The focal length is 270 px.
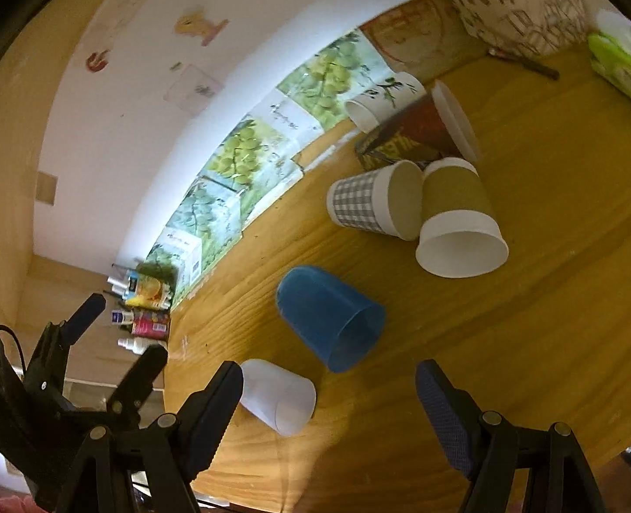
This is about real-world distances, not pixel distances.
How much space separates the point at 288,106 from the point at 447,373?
42.4 centimetres

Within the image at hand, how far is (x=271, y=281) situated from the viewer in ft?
1.212

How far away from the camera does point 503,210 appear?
0.196 m

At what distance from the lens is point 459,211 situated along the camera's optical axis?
0.161 m

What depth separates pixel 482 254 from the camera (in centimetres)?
17.3

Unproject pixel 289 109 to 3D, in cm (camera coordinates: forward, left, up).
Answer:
(39.3, 4.5, 24.2)

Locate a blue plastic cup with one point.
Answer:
(330, 317)

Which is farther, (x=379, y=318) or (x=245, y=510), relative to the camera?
(x=245, y=510)

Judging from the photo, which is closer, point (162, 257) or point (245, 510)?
point (245, 510)

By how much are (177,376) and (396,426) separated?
51.1cm

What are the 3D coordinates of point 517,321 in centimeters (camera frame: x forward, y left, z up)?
(16.3, -15.8, -4.6)

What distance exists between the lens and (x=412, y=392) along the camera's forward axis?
20.0 cm

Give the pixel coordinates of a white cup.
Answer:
[278, 396]

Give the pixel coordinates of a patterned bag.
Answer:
(522,14)

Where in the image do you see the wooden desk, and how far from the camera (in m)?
[544, 332], 0.144 m

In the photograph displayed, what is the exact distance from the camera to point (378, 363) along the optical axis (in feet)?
0.758

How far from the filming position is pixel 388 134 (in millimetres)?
226

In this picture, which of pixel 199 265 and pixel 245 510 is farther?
pixel 199 265

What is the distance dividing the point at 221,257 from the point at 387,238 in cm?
34.0

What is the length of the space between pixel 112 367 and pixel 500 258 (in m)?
0.753

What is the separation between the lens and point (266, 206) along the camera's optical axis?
1.446ft
